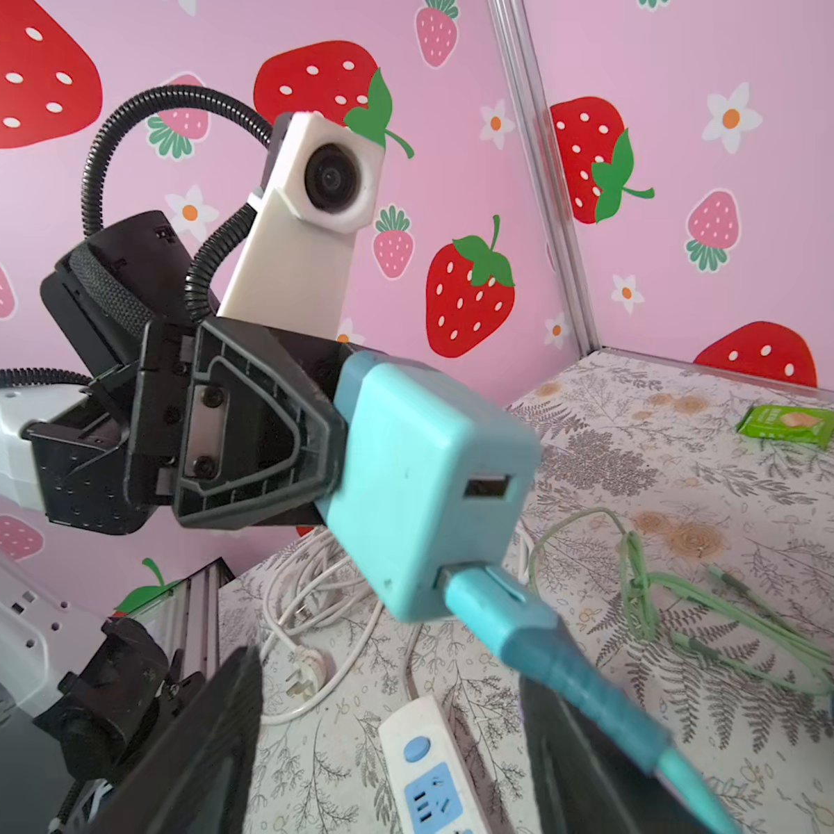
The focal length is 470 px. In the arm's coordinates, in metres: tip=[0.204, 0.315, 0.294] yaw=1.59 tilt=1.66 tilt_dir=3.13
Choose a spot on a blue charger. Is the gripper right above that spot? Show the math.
Blue charger: pixel (427, 491)
Going straight down, the gripper lands: below the picture
Offset right in the picture: about 0.020 m
Offset up in the picture: about 0.005 m
Picture right, in the arm's axes = (cos(yaw), sin(yaw)) = (cos(1.59), sin(1.59)) = (-0.019, 1.000)
Picture up, in the arm's axes = (-sin(yaw), cos(yaw)) = (-1.000, -0.019)
Move = offset right * picture right + offset up * picture up = 0.020 * (-0.019, 1.000) + 0.005 * (-1.000, -0.019) = (-0.005, 0.020) m
Target = tip + move = (0.204, 0.315) + (-0.005, 0.020) = (0.199, 0.335) m
Distance to move = sqrt((-0.005)^2 + 0.020^2) = 0.021 m
Lined up (within 0.02 m)? 0.021 >= 0.02, so no
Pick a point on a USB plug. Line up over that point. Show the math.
USB plug: pixel (499, 614)
Going straight down, the gripper lands: below the picture
Offset right in the picture: about 0.025 m
Offset up in the picture: about -0.008 m, after correcting for the viewing angle (in raw pixels, the point is above the landing spot)
Picture right, in the arm's axes = (cos(yaw), sin(yaw)) = (cos(1.59), sin(1.59)) = (-0.019, 1.000)
Picture up, in the arm's axes = (-sin(yaw), cos(yaw)) = (-1.000, -0.019)
Move = offset right * picture right + offset up * picture up = 0.025 * (-0.019, 1.000) + (-0.008) * (-1.000, -0.019) = (0.008, 0.025) m
Target = tip + move = (0.204, 0.315) + (0.008, 0.025) = (0.212, 0.340) m
Distance to move = sqrt(0.008^2 + 0.025^2) = 0.026 m
Lined up already (within 0.02 m)? 0.026 >= 0.02, so no
